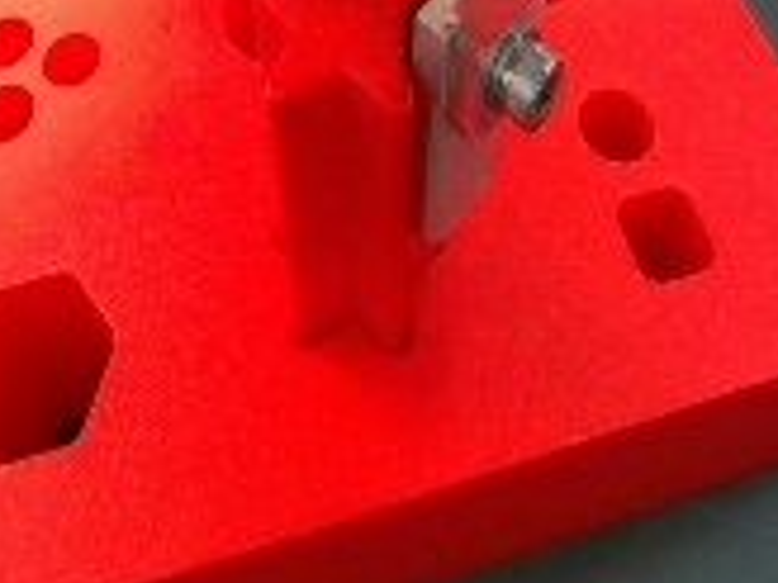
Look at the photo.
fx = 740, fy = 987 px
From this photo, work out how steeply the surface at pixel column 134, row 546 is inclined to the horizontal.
1 degree.
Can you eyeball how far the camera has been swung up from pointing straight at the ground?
33 degrees.
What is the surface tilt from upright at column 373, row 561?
1 degree.
